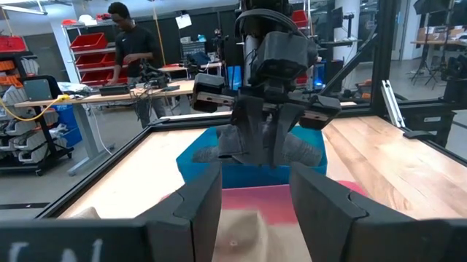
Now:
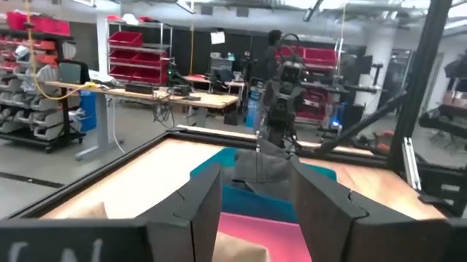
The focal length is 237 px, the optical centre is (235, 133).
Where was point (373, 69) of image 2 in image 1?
[345, 21]
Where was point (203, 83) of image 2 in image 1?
[179, 71]
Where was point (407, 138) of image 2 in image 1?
[385, 81]
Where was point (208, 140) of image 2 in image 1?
[191, 125]
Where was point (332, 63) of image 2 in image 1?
[304, 24]
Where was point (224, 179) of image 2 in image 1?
[211, 158]
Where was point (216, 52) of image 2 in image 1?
[185, 36]
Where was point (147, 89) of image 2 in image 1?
[123, 89]
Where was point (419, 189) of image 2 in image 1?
[403, 127]
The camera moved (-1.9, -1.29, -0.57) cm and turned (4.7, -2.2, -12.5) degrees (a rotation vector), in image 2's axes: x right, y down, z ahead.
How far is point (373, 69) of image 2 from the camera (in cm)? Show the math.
Same point in image 1: (345, 21)
Lens distortion: small
With the camera's turn undone = (345, 21) rotated by (-4.7, 2.2, 12.5) degrees = (372, 69)
Disparity in x = 372 - 373 = -1 px, too small to triangulate
Estimated depth ≈ 362.2 cm
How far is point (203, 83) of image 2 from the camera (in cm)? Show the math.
Same point in image 1: (179, 71)
Lens distortion: small
With the camera's turn undone = (179, 71) rotated by (-4.7, 2.2, 12.5) degrees = (202, 82)
Disparity in x = 202 - 203 = -1 px, too small to triangulate
Estimated depth ≈ 347.9 cm
